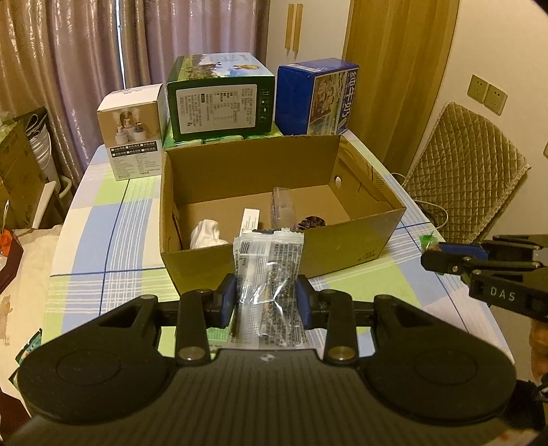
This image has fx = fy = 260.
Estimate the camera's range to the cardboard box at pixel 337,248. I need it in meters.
0.346 meters

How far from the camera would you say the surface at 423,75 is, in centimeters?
72.5 centimeters

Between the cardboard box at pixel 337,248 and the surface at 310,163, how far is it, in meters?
0.215 meters

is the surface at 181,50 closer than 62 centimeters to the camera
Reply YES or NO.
NO

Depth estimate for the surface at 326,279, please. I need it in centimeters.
39.5 centimeters

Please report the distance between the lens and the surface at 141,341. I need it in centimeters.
6.0 centimeters

